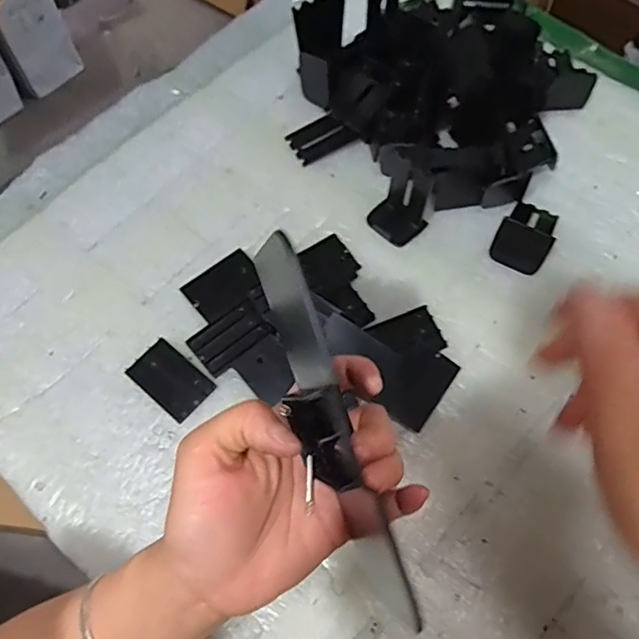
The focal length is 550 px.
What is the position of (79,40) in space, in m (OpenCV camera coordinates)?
(-0.650, -0.740, 1.607)

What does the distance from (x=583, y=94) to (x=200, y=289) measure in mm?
344

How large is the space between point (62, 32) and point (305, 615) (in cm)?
164.0

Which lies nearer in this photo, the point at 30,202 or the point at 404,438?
the point at 404,438

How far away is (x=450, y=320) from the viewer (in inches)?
15.40

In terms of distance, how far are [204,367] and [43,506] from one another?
134 millimetres

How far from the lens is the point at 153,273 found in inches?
16.13

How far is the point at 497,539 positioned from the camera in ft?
1.064

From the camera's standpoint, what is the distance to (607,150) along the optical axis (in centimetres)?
46.2

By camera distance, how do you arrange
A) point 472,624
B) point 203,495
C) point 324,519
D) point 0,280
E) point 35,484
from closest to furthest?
point 203,495
point 324,519
point 472,624
point 35,484
point 0,280

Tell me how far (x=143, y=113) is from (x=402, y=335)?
28.6 cm

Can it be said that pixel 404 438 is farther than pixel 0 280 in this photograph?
No

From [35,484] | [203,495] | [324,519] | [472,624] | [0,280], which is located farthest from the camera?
[0,280]

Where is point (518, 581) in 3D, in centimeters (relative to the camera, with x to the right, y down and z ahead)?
(12.0, 15.9, 31.3)

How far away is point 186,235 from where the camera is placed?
16.70 inches

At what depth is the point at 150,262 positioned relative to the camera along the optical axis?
1.354 feet

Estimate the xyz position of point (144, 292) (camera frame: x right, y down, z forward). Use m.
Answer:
(-0.127, -0.017, 0.403)

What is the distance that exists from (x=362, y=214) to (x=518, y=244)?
11.6cm

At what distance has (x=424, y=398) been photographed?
1.195 feet

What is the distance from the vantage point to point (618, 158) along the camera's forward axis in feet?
1.506

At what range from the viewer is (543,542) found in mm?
323

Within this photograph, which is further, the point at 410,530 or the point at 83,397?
the point at 83,397

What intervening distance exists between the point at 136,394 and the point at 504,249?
277mm
